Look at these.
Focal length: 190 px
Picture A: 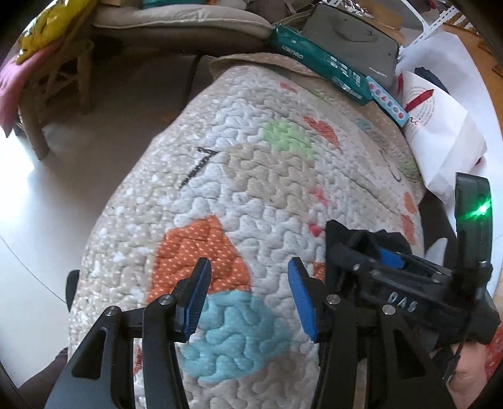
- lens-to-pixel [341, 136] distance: 35.4 centimetres
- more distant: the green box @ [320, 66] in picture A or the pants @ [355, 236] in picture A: the green box
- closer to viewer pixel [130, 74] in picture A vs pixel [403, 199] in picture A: pixel [403, 199] in picture A
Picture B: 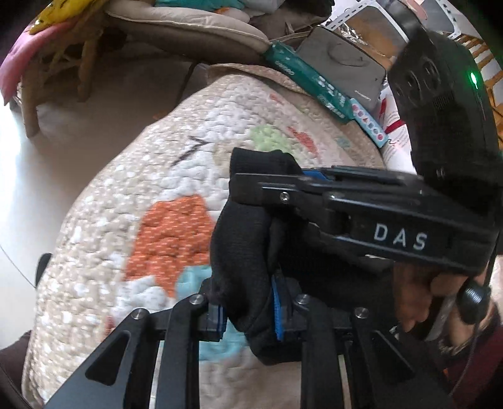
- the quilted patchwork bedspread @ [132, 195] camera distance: 15.4 centimetres
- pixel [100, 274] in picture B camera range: 10.8 centimetres
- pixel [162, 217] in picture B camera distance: 15.2 centimetres
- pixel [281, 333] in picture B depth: 6.6 centimetres
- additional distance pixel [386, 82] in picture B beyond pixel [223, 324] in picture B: 46.5 centimetres
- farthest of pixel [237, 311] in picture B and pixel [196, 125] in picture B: pixel [196, 125] in picture B
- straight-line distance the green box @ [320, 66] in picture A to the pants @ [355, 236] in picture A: 44.3 centimetres
